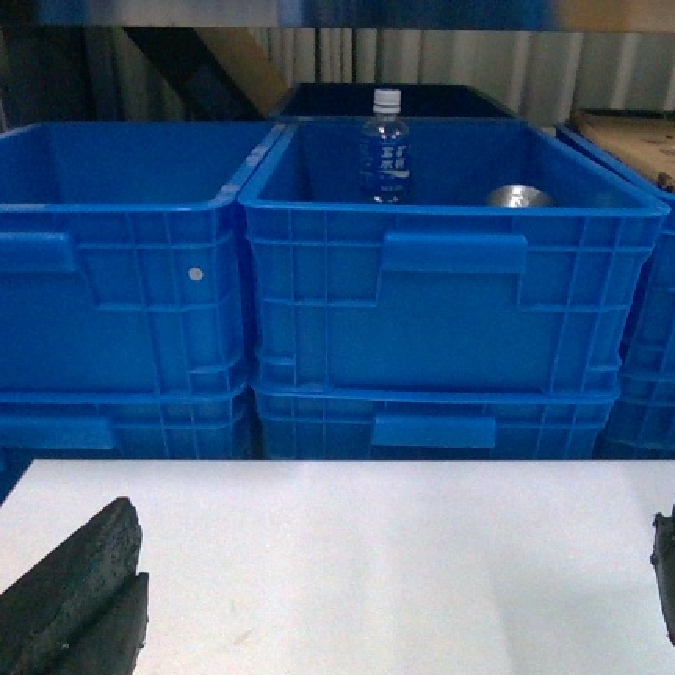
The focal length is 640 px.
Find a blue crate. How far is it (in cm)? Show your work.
Position in the image: (445, 293)
Edge pixels: (254, 256), (647, 256)
Size in pixels = 647 - 254 = 393 px
Real size ~ 29.7 cm
Depth = focal length * real size / size in pixels = 640 * 29.7 / 393 = 48.4 cm
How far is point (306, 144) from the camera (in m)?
0.807
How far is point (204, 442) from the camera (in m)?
0.537
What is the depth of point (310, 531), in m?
0.463
